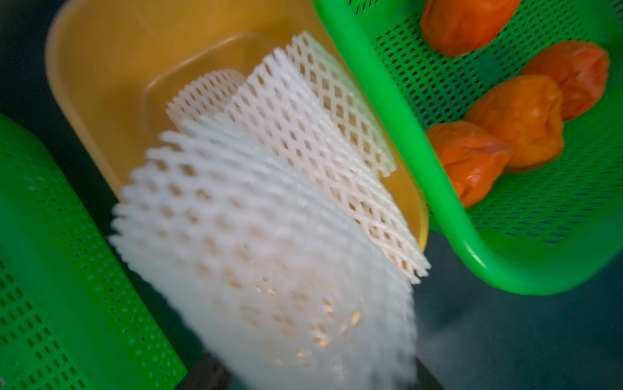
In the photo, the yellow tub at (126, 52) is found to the left of the gripper.
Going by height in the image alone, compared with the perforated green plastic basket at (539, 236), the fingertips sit lower.
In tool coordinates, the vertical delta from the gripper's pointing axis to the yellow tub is 10.9 centimetres up.
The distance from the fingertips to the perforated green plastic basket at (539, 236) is 18.2 centimetres.
